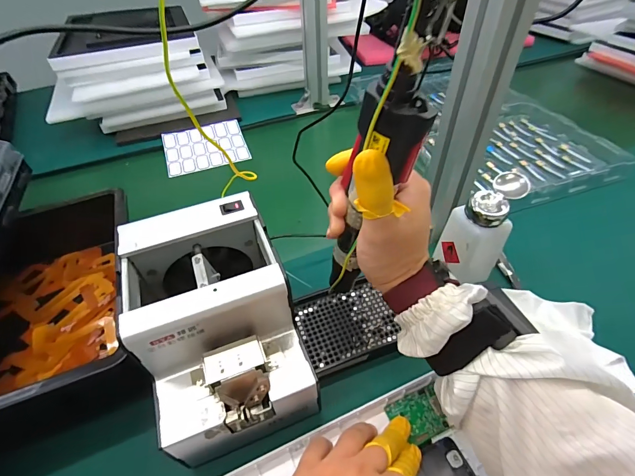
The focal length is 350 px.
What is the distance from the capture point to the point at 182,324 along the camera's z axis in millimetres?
259

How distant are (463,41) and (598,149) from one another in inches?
17.73

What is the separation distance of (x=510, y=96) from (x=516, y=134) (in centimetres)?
12.2

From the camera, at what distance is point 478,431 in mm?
246

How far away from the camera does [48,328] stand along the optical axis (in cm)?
41.8

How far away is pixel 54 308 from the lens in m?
0.440

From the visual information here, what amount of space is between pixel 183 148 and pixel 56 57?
259mm

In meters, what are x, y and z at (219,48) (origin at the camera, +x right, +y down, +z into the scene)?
(-0.235, -0.454, 0.843)

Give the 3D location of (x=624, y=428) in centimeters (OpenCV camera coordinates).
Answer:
(18.2, 11.3, 20.9)

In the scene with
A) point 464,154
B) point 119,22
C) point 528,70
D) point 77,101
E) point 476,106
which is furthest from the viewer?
point 528,70

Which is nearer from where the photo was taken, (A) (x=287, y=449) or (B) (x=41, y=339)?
(A) (x=287, y=449)

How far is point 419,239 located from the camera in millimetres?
261

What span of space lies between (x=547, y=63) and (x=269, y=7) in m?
0.916

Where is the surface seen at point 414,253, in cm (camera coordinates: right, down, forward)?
(7.2, 1.1, 26.1)

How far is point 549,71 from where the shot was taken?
3.650ft

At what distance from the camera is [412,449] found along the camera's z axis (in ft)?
0.978

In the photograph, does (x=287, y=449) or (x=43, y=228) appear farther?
(x=43, y=228)

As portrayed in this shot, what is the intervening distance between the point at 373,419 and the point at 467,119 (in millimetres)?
313

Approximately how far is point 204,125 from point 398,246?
2.071ft

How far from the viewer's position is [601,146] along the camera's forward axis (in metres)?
0.601

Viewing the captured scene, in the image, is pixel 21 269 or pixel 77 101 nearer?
pixel 21 269

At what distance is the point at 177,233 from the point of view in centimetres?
31.5

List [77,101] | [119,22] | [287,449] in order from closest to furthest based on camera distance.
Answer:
[287,449] < [77,101] < [119,22]
